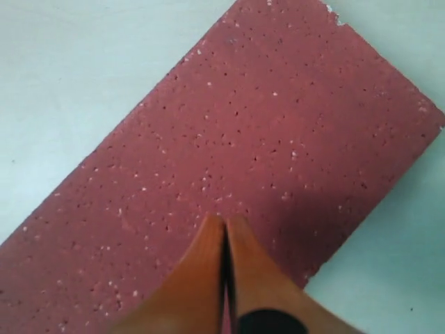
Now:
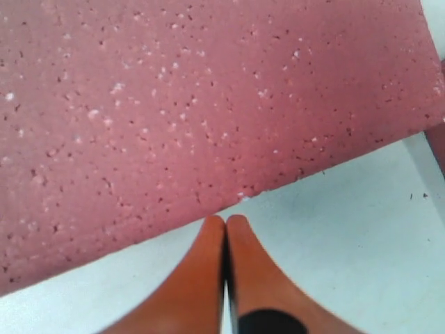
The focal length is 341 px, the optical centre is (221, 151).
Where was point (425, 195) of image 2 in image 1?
out of view
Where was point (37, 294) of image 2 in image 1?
hidden
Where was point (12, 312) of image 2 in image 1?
hidden
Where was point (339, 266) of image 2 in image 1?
out of view
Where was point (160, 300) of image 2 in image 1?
on the gripper
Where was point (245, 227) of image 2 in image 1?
on the gripper
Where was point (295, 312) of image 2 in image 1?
on the gripper
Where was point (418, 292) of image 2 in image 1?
out of view
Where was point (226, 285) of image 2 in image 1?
on the gripper
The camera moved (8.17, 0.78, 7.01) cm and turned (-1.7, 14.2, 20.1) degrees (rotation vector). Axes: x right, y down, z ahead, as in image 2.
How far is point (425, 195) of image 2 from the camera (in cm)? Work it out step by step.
In image 1: out of view, so can't triangulate
Depth ≈ 20.1 cm
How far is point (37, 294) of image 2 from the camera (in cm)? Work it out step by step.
In image 1: hidden, so can't triangulate
Depth ≈ 15.7 cm
